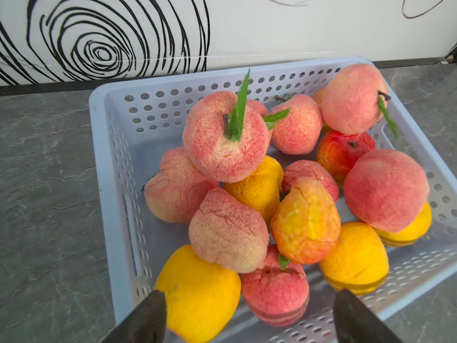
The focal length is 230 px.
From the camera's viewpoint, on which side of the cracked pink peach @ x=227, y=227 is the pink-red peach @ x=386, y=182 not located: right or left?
left
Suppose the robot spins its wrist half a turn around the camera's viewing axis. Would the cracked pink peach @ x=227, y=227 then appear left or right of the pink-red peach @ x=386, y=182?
right
